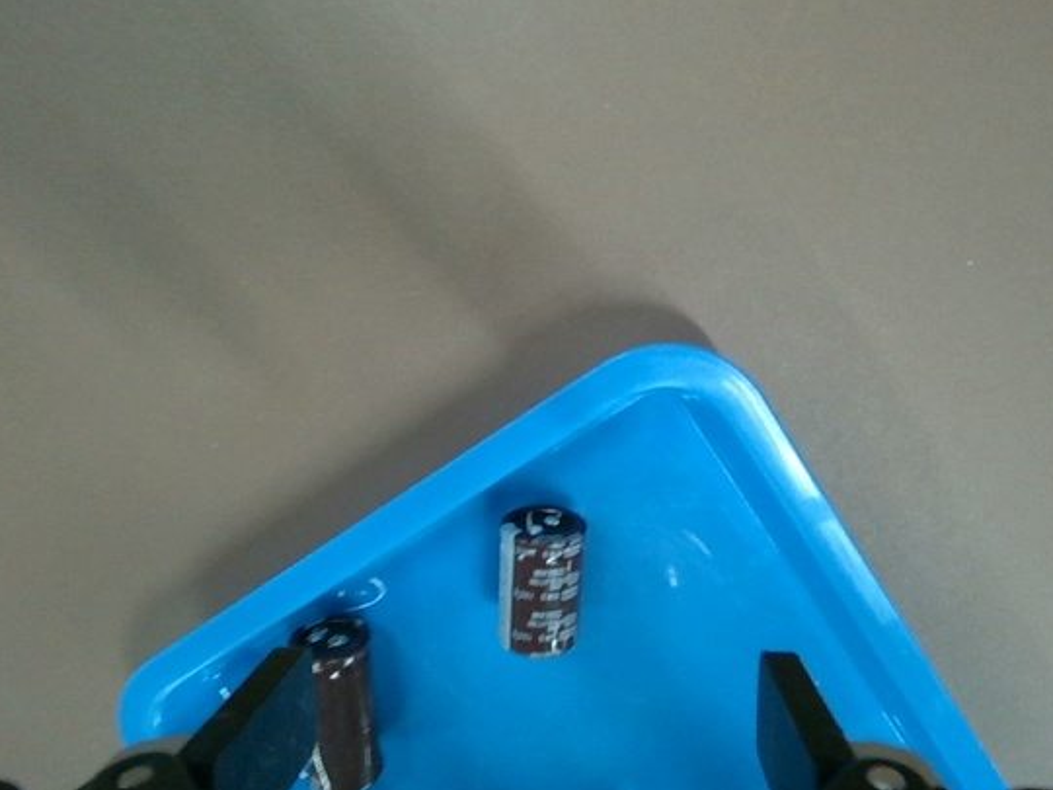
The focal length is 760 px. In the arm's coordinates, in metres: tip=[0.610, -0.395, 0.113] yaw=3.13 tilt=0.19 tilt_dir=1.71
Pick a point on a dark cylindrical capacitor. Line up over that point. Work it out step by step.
Dark cylindrical capacitor: pixel (541, 535)
Spot straight below the gripper: (545, 491)
Error right in the image: about -0.001 m
Error up in the image: about -0.006 m
Image right, in the arm's axes = (cos(yaw), sin(yaw)) = (cos(3.13), sin(3.13)) = (-1.000, 0.012)
Image up, in the arm's axes = (-sin(yaw), cos(yaw)) = (-0.012, -1.000)
Move = error right * image right + error up * image up = -0.001 * (-1.000, 0.012) + (-0.006) * (-0.012, -1.000) = (0.001, 0.006) m
New position = tip + move = (0.610, -0.395) + (0.001, 0.006) = (0.611, -0.389) m
Distance to move = sqrt(0.001^2 + 0.006^2) = 0.006 m
Lined up before the move (within 0.02 m)? 0.006 < 0.02, so yes
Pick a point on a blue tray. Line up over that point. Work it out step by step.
Blue tray: pixel (609, 750)
Spot straight below the gripper: (545, 491)
Error right in the image: about 0.022 m
Error up in the image: about -0.116 m
Image right, in the arm's axes = (cos(yaw), sin(yaw)) = (cos(3.13), sin(3.13)) = (-1.000, 0.012)
Image up, in the arm's axes = (-sin(yaw), cos(yaw)) = (-0.012, -1.000)
Move = error right * image right + error up * image up = 0.022 * (-1.000, 0.012) + (-0.116) * (-0.012, -1.000) = (-0.021, 0.116) m
New position = tip + move = (0.610, -0.395) + (-0.021, 0.116) = (0.589, -0.279) m
Distance to move = sqrt((-0.021)^2 + 0.116^2) = 0.118 m
Lined up before the move (within 0.02 m)? 0.118 >= 0.02, so no
